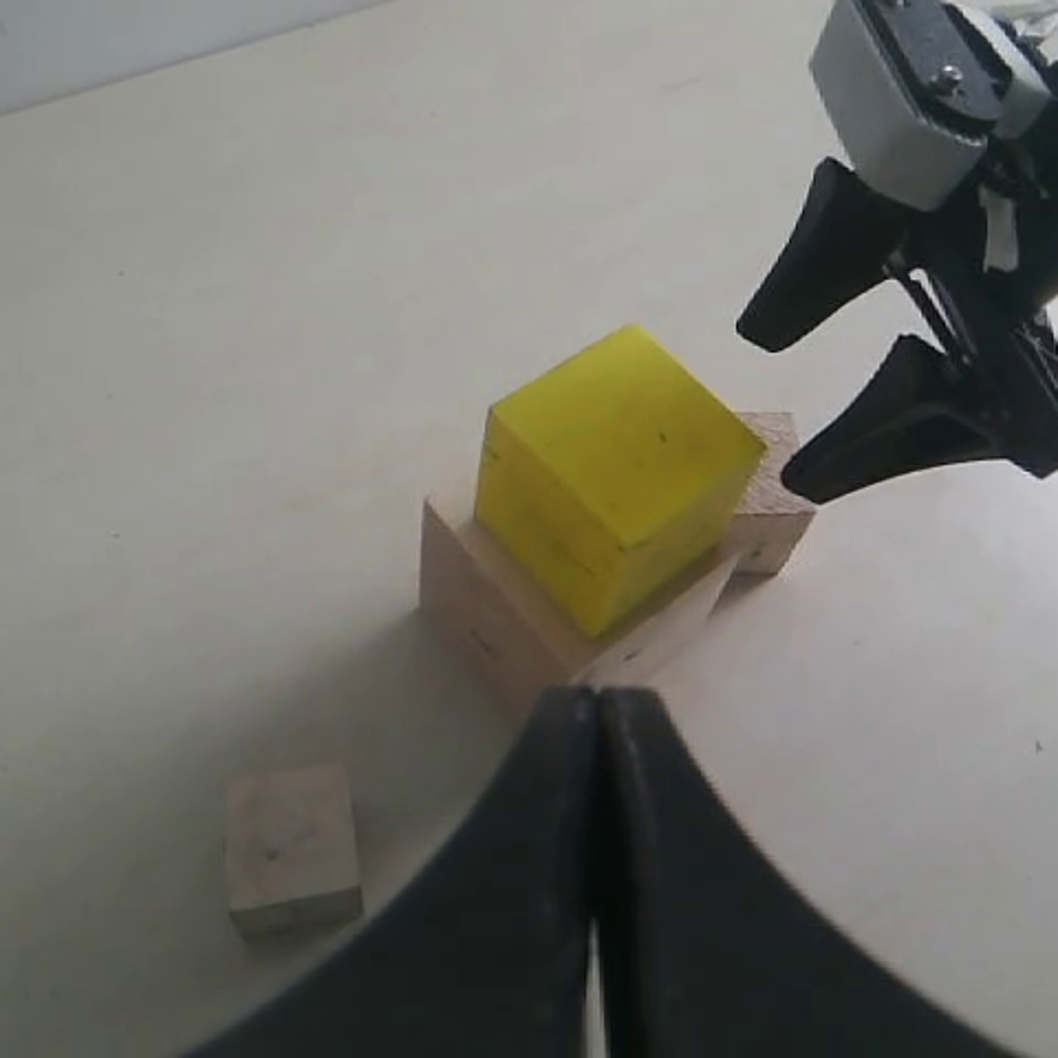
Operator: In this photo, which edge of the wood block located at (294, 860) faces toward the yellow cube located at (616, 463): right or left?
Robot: right
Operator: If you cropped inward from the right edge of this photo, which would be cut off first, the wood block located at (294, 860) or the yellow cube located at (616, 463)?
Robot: the yellow cube
